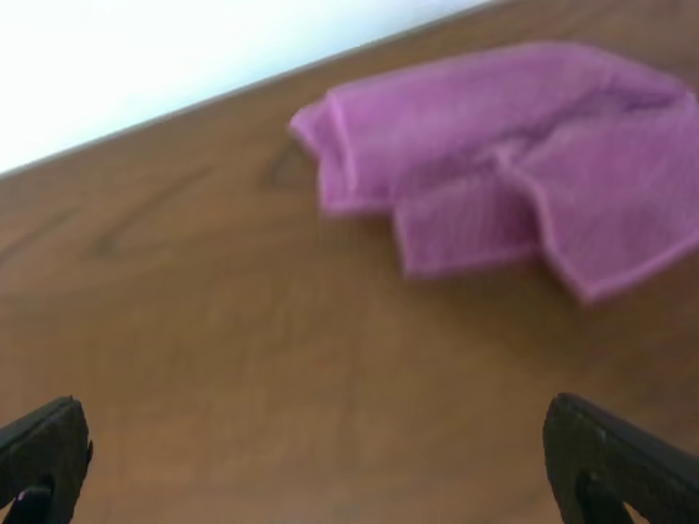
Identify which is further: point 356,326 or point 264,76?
point 264,76

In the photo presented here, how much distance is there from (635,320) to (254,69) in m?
0.29

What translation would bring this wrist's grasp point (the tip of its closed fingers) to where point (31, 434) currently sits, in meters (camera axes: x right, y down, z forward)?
(-0.044, -0.006, -0.021)

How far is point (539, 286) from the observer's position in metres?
0.26

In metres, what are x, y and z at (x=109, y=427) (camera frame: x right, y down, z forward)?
(-0.142, 0.098, 0.269)

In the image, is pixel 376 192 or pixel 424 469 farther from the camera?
pixel 376 192

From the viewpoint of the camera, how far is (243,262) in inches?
11.60

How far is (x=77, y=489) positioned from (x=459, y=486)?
7.25 inches

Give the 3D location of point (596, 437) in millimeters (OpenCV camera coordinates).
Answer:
(41, 30, 83)

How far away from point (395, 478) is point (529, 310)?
10.8cm

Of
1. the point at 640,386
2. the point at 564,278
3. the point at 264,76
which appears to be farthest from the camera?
the point at 264,76

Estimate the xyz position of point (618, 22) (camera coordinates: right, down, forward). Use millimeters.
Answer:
(168, -151, 310)

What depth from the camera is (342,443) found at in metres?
0.24

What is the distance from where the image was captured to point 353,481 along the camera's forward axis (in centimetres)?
23.6

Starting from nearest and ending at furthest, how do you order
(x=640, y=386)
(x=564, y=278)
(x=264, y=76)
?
(x=640, y=386), (x=564, y=278), (x=264, y=76)

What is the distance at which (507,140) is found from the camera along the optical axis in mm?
264

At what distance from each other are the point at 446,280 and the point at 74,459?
0.689 feet

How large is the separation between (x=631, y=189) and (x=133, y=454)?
303mm

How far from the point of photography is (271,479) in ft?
0.80

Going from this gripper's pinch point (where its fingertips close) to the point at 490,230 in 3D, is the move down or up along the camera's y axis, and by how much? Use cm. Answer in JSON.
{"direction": "up", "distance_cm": 5.1}

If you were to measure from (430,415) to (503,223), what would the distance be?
106mm

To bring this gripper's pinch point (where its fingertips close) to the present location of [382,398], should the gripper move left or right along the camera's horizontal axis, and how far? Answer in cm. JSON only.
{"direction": "right", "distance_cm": 2.5}

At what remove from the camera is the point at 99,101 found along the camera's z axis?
1.101 ft

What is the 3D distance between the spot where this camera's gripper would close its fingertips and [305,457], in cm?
16.4

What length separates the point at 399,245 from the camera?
10.93 inches

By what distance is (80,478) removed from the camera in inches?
3.55

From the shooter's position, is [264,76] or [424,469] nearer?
[424,469]
